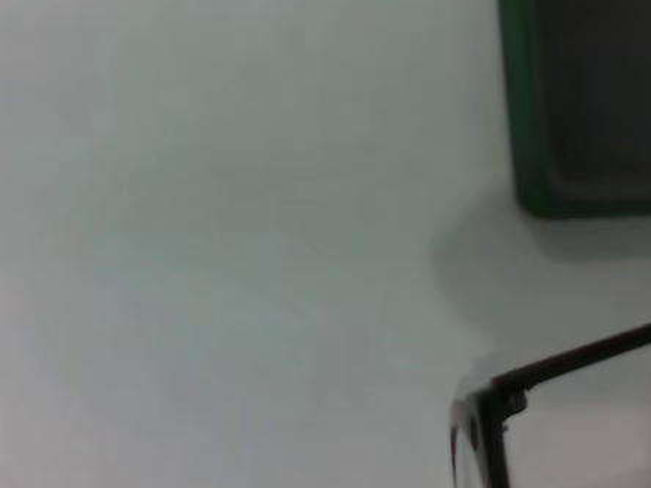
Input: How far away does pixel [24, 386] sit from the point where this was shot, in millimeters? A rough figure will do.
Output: 221
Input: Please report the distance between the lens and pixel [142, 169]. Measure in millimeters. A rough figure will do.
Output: 231
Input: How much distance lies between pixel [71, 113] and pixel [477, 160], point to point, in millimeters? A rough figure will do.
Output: 110
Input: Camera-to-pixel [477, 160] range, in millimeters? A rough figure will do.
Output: 247
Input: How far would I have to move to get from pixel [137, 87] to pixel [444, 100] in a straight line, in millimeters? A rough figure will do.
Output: 84
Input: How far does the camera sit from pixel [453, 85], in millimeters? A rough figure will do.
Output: 248
